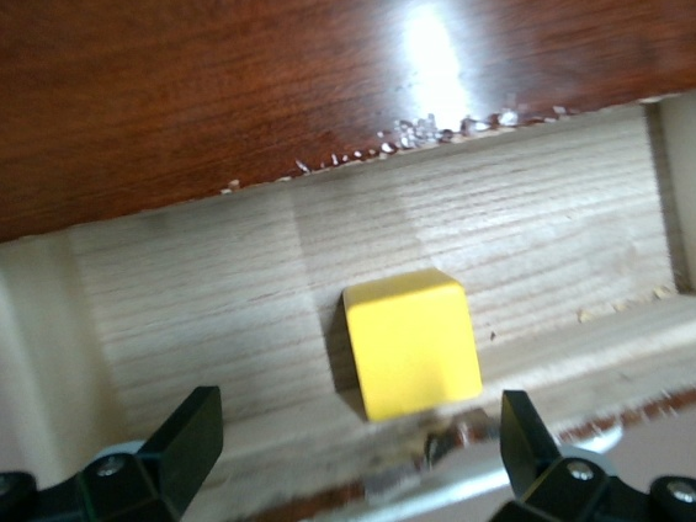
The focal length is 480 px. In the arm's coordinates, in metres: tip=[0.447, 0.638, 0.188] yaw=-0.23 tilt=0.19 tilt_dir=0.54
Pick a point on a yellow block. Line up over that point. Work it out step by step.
Yellow block: pixel (409, 319)
Spot straight below the gripper: (360, 377)
Gap right in the image ≈ 0.020 m
Gap up in the image ≈ 0.023 m
Image right, in the arm's axes = (cos(yaw), sin(yaw)) = (cos(-0.23), sin(-0.23)) = (0.974, -0.228)
Image up, in the arm's axes = (-sin(yaw), cos(yaw)) = (0.228, 0.974)
Move = gap right × image right + gap up × image up = 0.020 × (0.974, -0.228) + 0.023 × (0.228, 0.974) = (0.025, 0.018) m
Goal = tip + move = (0.447, 0.638) + (0.025, 0.018) = (0.472, 0.656) m
Distance to move = √(0.025² + 0.018²) = 0.031 m
Already lined up (within 0.02 m)? 0.031 ≥ 0.02, so no
